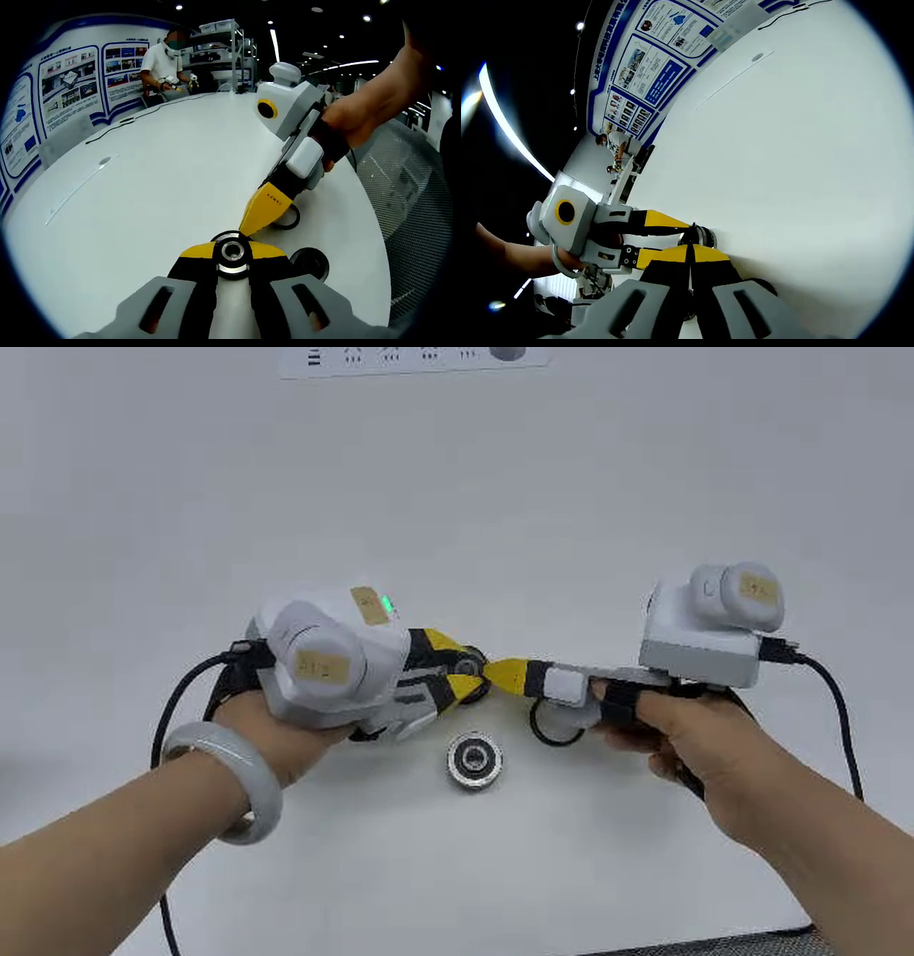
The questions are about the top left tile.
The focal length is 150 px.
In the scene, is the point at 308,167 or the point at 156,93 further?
the point at 156,93

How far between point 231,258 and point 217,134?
327mm

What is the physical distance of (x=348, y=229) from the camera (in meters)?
0.14

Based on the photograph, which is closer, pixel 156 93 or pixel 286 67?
pixel 286 67

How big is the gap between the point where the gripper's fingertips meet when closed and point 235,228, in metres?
0.04

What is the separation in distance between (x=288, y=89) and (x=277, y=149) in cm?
19.0

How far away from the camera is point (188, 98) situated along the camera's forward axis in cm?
115.1

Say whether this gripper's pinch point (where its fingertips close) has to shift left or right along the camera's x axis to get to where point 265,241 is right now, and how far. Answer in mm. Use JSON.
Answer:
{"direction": "right", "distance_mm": 35}

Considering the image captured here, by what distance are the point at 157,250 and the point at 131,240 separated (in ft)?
0.13

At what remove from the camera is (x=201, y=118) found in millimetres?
532

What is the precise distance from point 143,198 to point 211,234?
0.12 m

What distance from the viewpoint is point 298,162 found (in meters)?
0.11

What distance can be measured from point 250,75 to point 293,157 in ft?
11.65

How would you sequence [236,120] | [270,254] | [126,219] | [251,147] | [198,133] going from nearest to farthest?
[270,254] < [126,219] < [251,147] < [198,133] < [236,120]

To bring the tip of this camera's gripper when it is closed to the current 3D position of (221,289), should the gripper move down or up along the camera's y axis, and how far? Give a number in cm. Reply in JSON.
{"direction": "down", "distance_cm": 4.4}

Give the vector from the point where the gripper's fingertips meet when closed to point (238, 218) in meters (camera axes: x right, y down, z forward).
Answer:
(0.007, -0.006, 0.056)

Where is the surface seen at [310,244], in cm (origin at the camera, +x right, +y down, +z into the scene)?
(8.8, 7.8, 13.3)

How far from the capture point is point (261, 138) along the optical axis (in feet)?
1.18

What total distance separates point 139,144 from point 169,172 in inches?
8.46

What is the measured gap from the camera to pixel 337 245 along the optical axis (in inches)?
4.84

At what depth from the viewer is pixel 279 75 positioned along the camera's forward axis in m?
0.14

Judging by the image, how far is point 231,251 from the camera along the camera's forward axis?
12.5 centimetres

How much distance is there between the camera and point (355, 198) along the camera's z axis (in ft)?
0.59

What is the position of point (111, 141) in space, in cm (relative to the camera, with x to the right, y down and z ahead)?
(-45.0, -12.2, 43.3)

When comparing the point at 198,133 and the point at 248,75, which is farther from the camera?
the point at 248,75

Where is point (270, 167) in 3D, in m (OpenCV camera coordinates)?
(0.072, -0.010, 0.254)

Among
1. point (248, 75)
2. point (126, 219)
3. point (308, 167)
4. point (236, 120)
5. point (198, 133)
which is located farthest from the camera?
point (248, 75)
